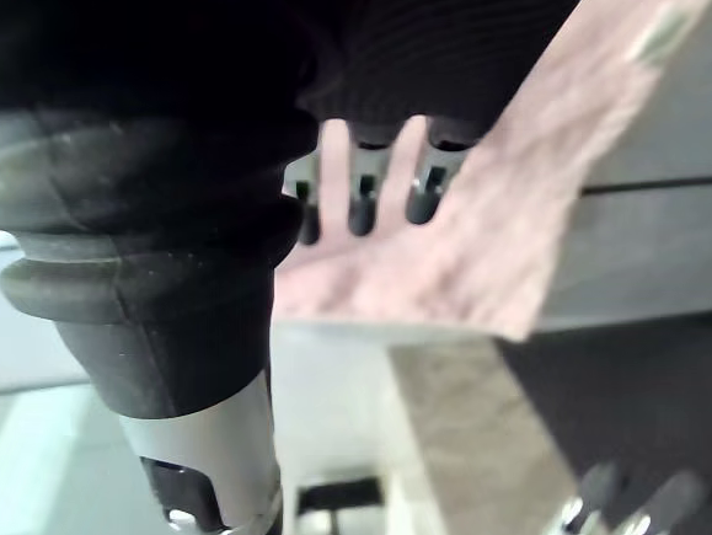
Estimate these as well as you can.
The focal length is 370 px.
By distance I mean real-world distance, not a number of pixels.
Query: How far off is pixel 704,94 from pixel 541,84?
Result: 16.2cm
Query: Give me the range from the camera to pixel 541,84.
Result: 32.5cm
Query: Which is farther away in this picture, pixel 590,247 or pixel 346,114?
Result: Pixel 590,247
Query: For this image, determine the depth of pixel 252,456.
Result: 8.6cm
